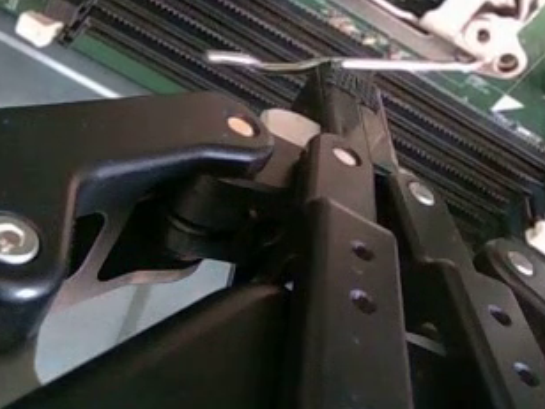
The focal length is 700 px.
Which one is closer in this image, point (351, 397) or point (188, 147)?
point (351, 397)

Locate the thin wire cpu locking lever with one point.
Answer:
(429, 64)

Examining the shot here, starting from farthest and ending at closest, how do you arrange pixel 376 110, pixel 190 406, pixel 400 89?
pixel 400 89 > pixel 376 110 > pixel 190 406

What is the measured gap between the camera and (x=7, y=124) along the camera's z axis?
0.091m

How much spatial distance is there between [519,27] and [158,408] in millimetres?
132

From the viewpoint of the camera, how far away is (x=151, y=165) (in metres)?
0.101

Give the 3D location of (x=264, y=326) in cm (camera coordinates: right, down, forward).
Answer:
(-0.1, 1.4, 8.5)

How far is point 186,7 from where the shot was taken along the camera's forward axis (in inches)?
6.93

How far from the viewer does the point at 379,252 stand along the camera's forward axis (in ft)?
0.319

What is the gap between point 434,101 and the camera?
0.184 m

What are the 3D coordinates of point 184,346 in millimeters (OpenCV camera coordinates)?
(-9, 15, 76)

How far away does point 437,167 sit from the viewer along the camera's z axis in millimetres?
198

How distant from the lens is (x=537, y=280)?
11.7 centimetres

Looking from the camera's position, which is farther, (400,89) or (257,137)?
(400,89)

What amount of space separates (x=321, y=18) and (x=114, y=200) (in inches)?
3.74

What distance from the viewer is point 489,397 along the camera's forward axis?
82 millimetres

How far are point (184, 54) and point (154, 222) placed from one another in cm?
8.3

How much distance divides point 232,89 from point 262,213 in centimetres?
8.2
